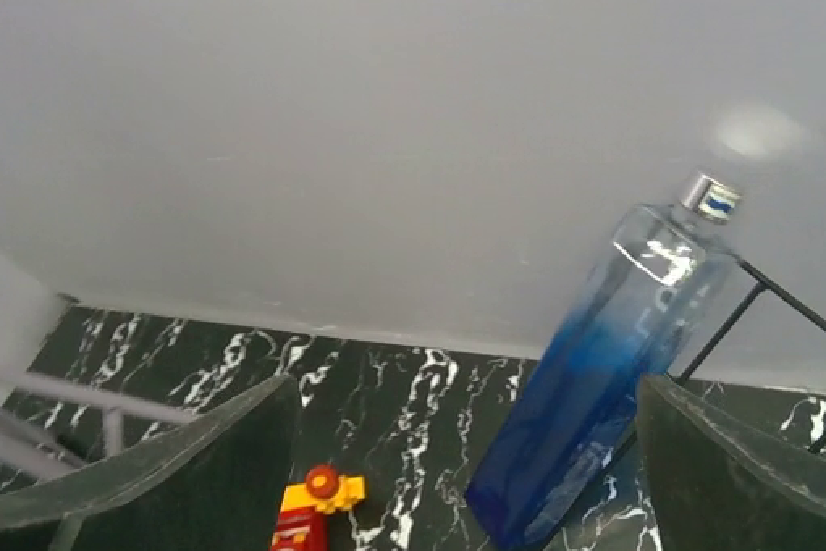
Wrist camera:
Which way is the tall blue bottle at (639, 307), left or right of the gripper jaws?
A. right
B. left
A
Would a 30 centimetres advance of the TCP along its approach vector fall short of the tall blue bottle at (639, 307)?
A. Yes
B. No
B
